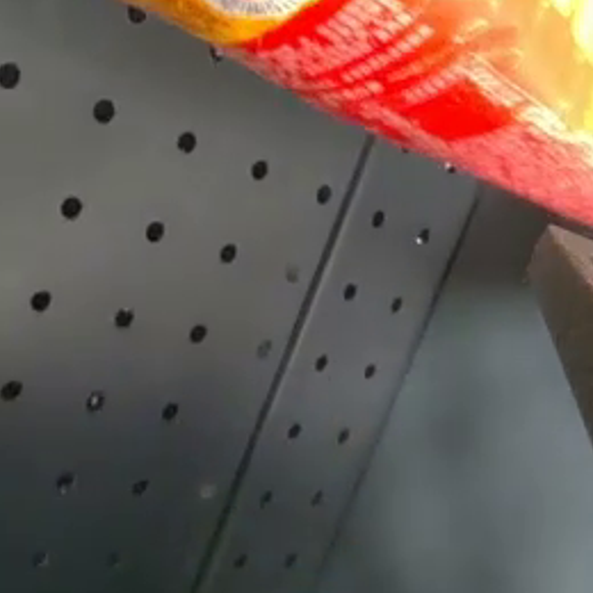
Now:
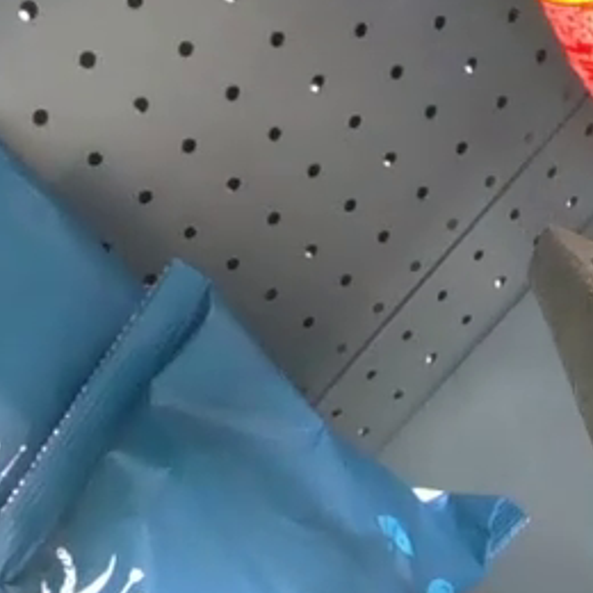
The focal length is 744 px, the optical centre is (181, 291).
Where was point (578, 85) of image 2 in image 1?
hidden
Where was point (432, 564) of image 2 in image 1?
out of view
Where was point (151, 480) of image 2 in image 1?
out of view
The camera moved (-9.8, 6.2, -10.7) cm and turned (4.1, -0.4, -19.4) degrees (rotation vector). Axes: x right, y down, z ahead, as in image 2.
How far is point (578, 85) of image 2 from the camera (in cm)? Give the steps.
Same point in image 1: hidden, so can't triangulate
Depth by eye ≈ 33.1 cm
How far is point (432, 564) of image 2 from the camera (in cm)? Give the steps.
Same point in image 1: out of view, so can't triangulate
Depth by eye ≈ 29.7 cm
